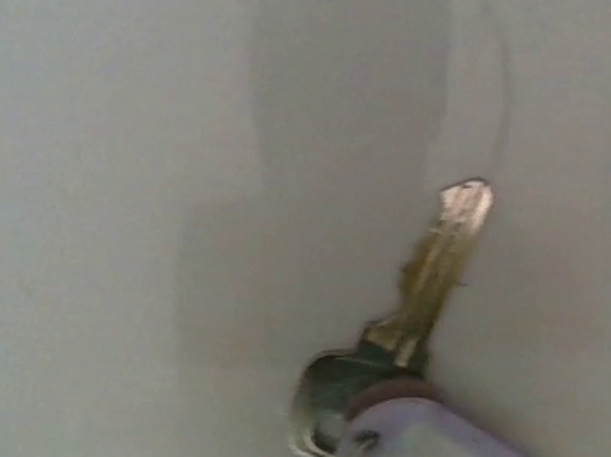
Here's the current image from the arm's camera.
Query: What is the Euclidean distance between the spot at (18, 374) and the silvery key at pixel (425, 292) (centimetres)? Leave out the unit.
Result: 6.7
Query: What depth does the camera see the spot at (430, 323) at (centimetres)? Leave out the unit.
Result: 10.8
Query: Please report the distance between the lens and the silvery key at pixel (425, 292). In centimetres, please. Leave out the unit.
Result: 10.7
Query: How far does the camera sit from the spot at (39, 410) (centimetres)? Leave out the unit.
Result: 11.6
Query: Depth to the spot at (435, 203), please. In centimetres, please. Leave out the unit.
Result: 10.4
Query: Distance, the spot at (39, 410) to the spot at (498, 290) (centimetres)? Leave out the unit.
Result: 7.8
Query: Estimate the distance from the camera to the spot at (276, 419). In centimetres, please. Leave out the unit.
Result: 11.4
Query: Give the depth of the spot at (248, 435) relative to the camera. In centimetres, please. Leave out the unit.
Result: 11.5
